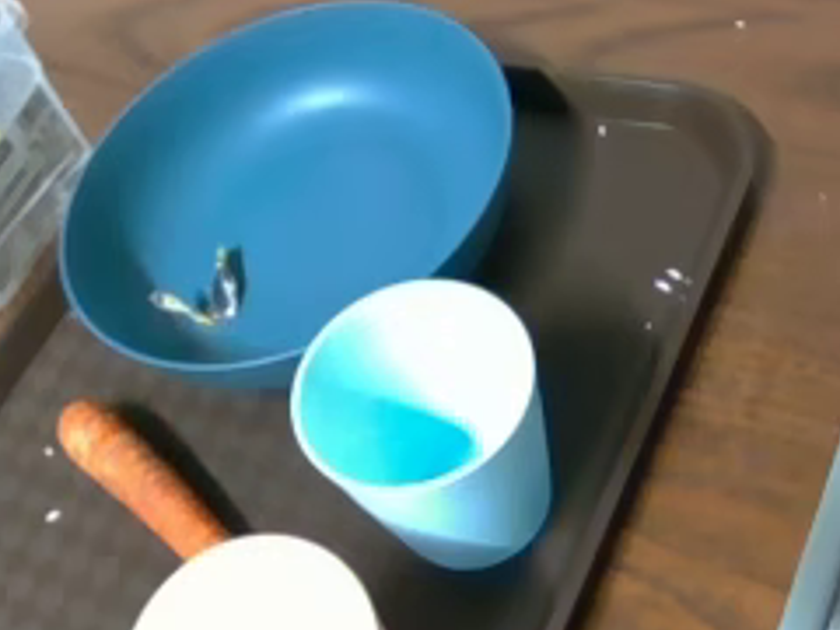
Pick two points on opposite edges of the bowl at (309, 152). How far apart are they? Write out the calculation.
Physical size ≈ 20.0 cm
Edges: (82, 315), (494, 62)
Apparent size = √((494 − 82)² + (315 − 62)²) = 483 px
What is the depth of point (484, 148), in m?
0.472
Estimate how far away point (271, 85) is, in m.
0.534
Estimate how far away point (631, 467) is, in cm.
39.7
